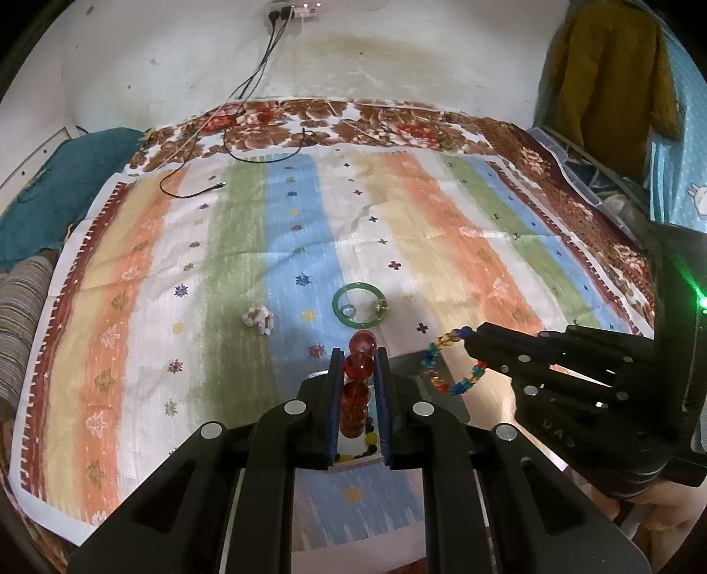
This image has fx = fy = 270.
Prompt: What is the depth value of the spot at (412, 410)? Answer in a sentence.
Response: The camera sees the spot at (412, 410) at a depth of 73 millimeters.

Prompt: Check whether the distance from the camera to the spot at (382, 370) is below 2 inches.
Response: no

